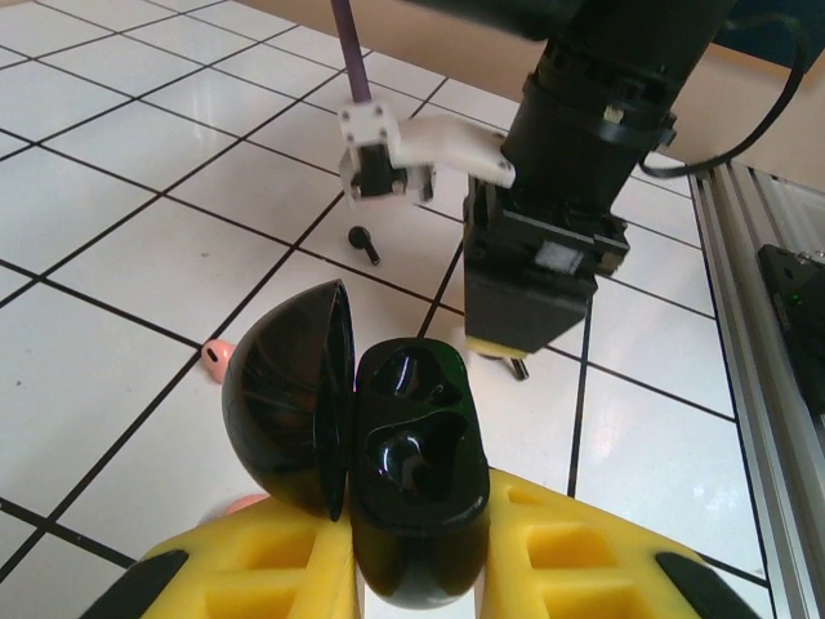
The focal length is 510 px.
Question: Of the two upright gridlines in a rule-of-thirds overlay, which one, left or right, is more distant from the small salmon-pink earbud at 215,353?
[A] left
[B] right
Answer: [B] right

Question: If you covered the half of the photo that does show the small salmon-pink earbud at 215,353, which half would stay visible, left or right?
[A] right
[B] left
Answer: [A] right

